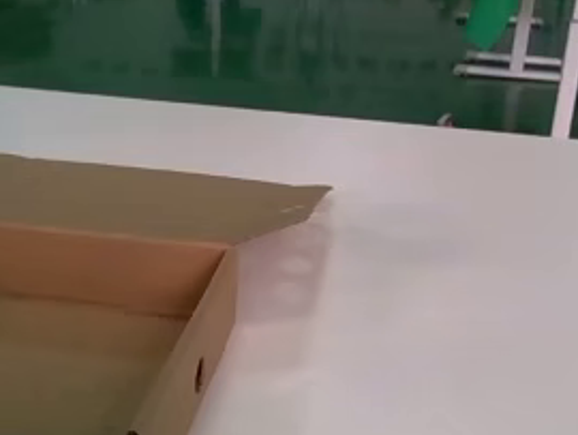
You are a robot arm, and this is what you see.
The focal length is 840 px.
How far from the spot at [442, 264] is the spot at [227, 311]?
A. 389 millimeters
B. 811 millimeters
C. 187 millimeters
C
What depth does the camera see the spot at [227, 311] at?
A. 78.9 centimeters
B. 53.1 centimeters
B
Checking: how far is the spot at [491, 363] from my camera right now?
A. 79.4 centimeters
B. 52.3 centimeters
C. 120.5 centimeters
B
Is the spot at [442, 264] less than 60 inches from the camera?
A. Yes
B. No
A
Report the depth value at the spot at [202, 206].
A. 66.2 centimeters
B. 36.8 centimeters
A
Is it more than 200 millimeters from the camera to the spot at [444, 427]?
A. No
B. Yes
B
